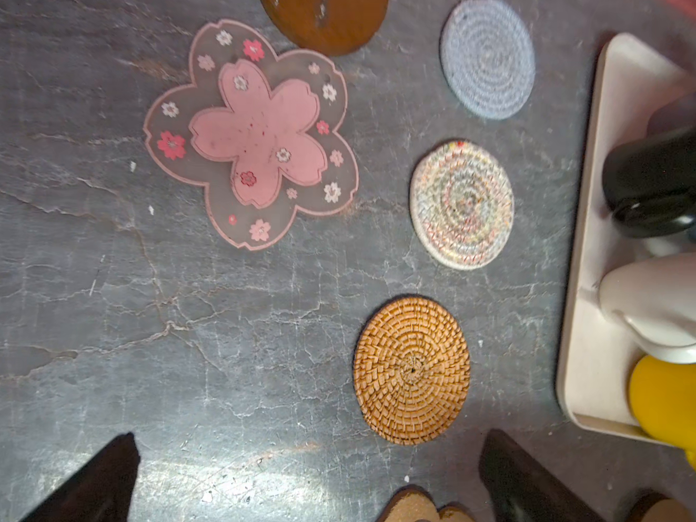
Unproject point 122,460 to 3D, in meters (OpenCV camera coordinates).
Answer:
(-0.056, 0.046, 0.083)

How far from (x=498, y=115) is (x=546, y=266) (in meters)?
0.142

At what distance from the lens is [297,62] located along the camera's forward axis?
0.877ft

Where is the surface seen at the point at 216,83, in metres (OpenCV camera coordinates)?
(-0.095, -0.118, 0.241)

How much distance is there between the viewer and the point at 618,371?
396 millimetres

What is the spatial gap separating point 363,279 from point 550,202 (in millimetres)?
214

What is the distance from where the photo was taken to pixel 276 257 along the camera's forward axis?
0.841ft

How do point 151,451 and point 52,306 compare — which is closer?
point 52,306

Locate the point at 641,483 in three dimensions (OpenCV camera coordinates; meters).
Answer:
(0.295, 0.212, 0.407)

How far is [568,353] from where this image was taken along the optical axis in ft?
1.160

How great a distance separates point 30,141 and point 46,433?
6.50 inches

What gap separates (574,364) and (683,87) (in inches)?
13.33

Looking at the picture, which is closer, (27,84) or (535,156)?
(27,84)

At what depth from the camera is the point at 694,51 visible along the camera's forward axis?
18.90 inches

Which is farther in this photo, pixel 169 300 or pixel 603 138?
pixel 603 138

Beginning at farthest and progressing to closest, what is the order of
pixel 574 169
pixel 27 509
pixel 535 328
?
pixel 574 169
pixel 535 328
pixel 27 509

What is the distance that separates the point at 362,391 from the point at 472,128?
23.7 cm

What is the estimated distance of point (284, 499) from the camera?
0.253 metres

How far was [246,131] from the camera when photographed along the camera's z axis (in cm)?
24.8

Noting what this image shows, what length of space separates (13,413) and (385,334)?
0.244 meters

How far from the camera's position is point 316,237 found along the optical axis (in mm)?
270

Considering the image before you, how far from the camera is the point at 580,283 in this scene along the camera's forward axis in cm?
37.9

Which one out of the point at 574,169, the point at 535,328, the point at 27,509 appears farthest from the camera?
the point at 574,169
